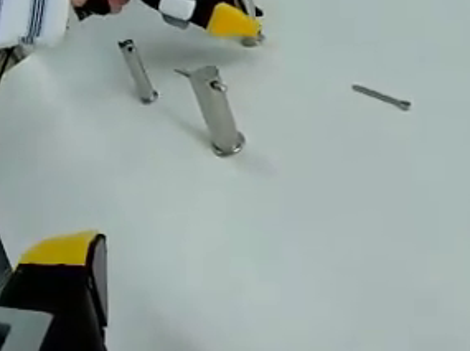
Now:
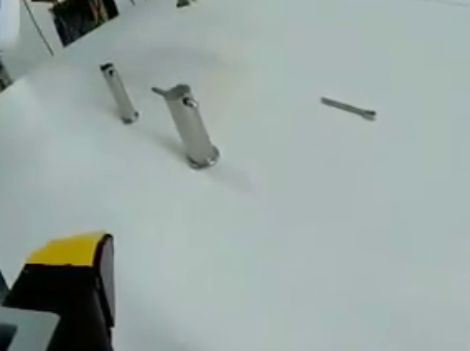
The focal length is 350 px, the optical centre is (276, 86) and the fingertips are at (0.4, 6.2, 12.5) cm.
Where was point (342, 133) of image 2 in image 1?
[369, 122]
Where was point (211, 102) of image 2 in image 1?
[238, 86]
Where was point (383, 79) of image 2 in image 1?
[411, 67]
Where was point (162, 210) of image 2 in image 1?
[182, 197]
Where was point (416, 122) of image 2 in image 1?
[446, 115]
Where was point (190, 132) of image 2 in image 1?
[216, 117]
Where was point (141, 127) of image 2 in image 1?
[161, 109]
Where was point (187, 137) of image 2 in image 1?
[212, 122]
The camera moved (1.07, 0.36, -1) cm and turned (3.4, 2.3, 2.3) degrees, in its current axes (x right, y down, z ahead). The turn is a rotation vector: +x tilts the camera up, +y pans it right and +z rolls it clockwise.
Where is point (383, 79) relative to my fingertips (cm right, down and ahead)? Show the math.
In image 1: (411, 67)
Lens distortion: too large to triangulate
Estimated depth ≈ 31.3 cm
Right of the camera ≈ 9.9 cm
Down from the camera ≈ -0.6 cm
From the fingertips = (right, down, depth) − fingertips = (9.9, -0.6, 31.3) − (0.4, 6.2, 12.5) = (9.5, -6.8, 18.8) cm
Is that point where the fingertips would close? no
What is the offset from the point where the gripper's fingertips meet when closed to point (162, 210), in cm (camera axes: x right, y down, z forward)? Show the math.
In image 1: (182, 197)
Lens distortion: too large to triangulate
Estimated depth ≈ 22.7 cm
Right of the camera ≈ -8.1 cm
Down from the camera ≈ 8.7 cm
From the fingertips = (right, down, depth) − fingertips = (-8.1, 8.7, 22.7) − (0.4, 6.2, 12.5) = (-8.5, 2.5, 10.2) cm
Is that point where the fingertips would close? no
